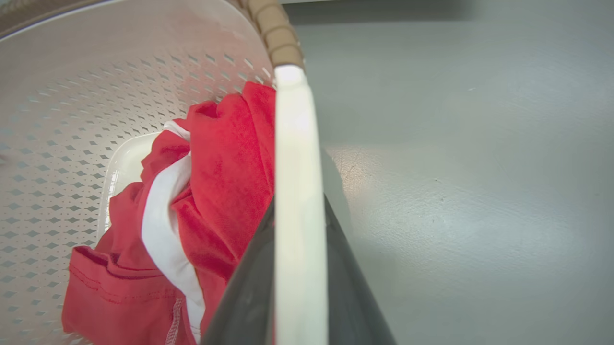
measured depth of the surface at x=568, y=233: 0.159 metres
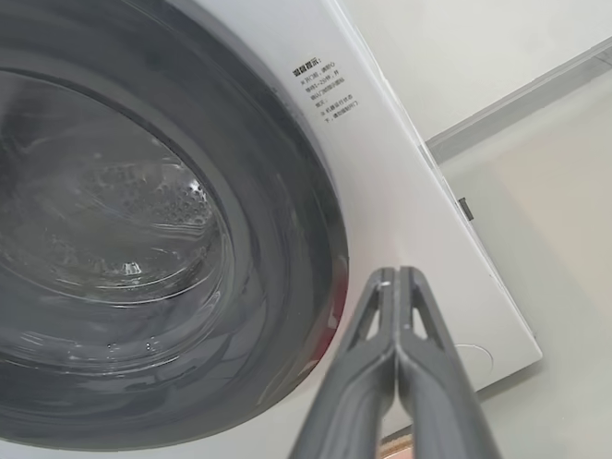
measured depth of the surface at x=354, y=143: 0.399 metres
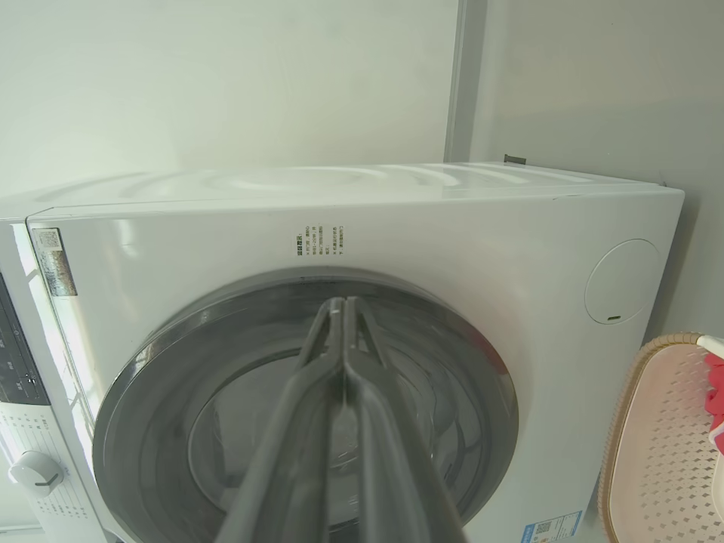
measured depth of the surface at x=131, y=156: 0.846 metres
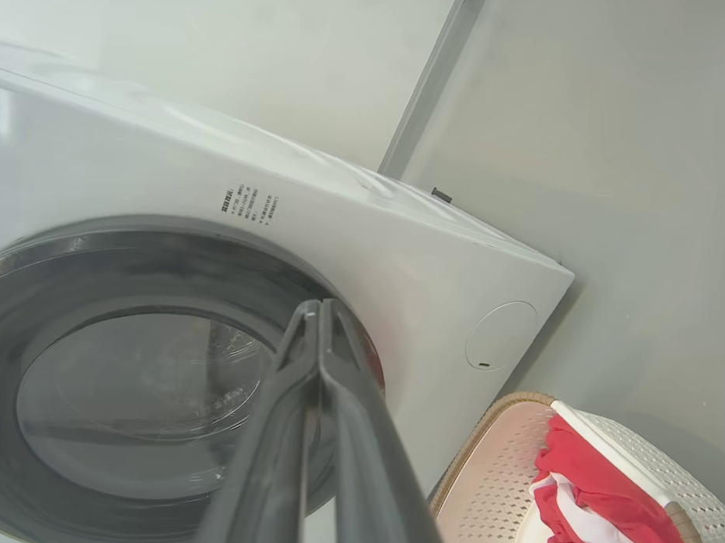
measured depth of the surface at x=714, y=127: 0.460 metres
